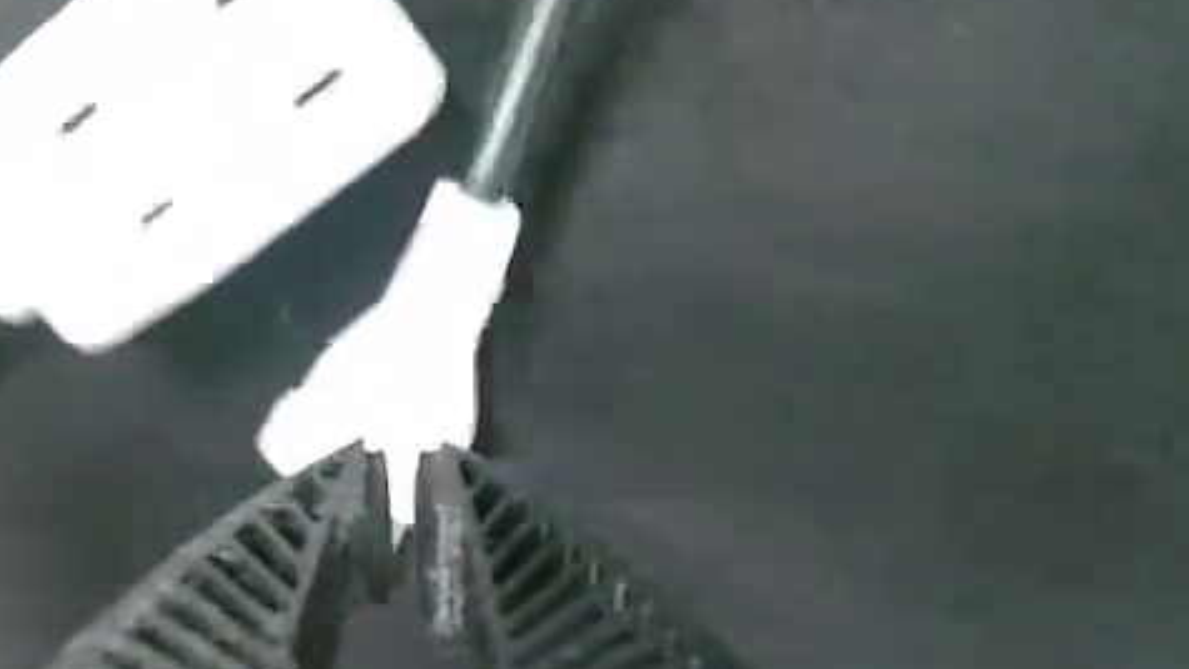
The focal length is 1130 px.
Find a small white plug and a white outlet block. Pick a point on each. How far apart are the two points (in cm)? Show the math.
Small white plug: pixel (389, 382), depth ≈ 12.4 cm
White outlet block: pixel (239, 68), depth ≈ 11.2 cm
Difference in the image plane ≈ 3.4 cm
Depth difference = 12.4 − 11.2 = 1.2 cm
Total distance = √(difference in the image plane² + depth difference²) = √(3.4² + 1.2²) = 3.6 cm
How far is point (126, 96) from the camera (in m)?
0.11
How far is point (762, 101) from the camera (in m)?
0.12
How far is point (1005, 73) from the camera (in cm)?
12.1
